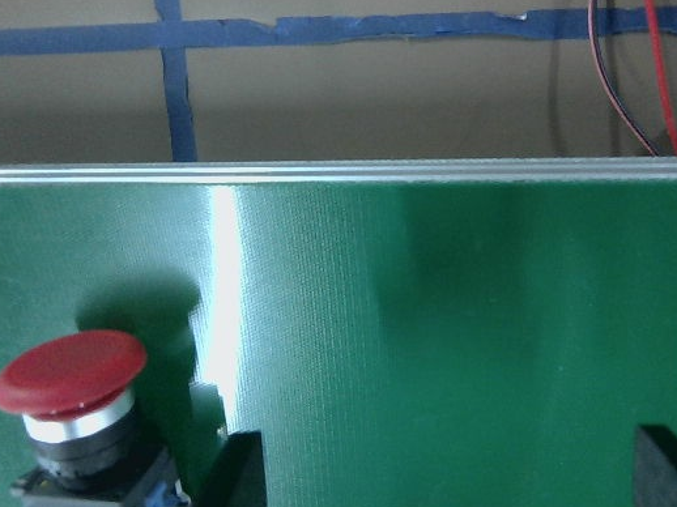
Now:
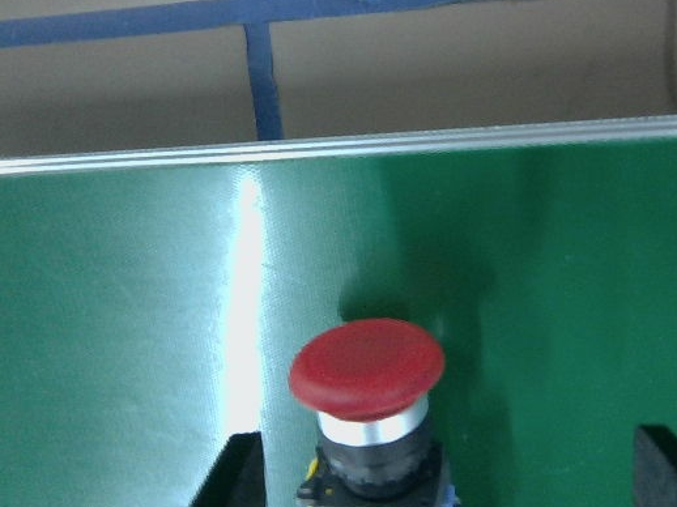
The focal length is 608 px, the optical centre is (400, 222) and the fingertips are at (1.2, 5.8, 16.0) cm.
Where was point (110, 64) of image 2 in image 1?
[35, 79]
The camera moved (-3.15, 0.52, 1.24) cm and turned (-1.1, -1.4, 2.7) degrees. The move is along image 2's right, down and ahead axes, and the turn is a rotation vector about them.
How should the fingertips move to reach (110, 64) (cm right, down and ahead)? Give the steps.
In image 1: (35, 79)
Lens distortion: small
With the camera's turn undone = (35, 79) rotated by (1.1, 1.4, -2.7) degrees = (47, 86)
Disparity in x = 47 - 110 = -63 px
Pixels from centre = 47 - 400 = -353 px
Depth = (focal length · move right - pixels from centre · move ahead) / disparity = (608 · (-3.15) - (-353) · 1.24) / (-63) = (-1915.2 - (-437.72)) / (-63) = -1477.48 / (-63) = 23.5 cm
Right of the camera = (x - centre x) · depth / focal length = (110 - 400) · 23.5 / 608 = -11.2 cm
Down from the camera = (y - centre y) · depth / focal length = (64 - 222) · 23.5 / 608 = -6.1 cm
From the fingertips = (right, down, depth) - fingertips = (-11.2, -6.1, 23.5) - (1.2, 5.8, 16.0) = (-12.4, -11.9, 7.5) cm
Between the fingers? no
